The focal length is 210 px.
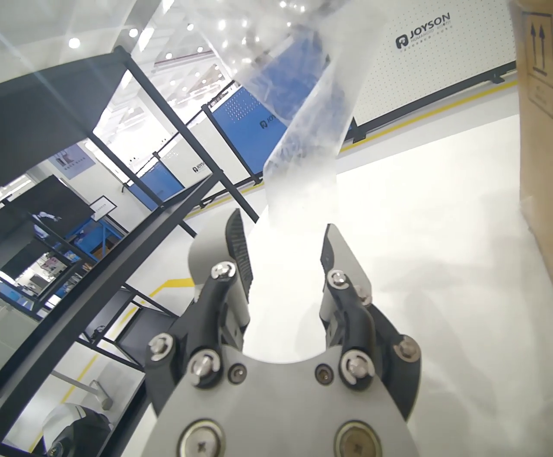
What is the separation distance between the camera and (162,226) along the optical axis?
439mm

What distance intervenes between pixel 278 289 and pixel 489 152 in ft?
0.995

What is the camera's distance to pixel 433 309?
0.153 metres

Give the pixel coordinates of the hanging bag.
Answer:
[302, 130]

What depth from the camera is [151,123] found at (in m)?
3.444

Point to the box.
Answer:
(533, 130)

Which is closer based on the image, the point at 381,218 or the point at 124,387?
the point at 381,218

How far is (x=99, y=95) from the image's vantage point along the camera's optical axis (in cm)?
49.4

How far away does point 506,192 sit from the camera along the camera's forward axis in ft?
0.594

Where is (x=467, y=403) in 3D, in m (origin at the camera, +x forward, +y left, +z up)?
(0.105, -0.107, -0.102)

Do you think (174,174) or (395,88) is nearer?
(395,88)

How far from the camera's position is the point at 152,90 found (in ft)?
1.580

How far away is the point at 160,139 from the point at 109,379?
137.39 inches

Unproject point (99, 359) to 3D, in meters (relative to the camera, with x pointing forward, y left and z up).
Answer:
(1.810, 1.722, -1.241)

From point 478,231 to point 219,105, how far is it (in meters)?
2.712

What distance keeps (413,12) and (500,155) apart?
6.538ft

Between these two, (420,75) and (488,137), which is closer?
(488,137)

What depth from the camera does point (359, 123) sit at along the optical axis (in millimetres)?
2000

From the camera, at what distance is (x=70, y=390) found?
1.659 metres
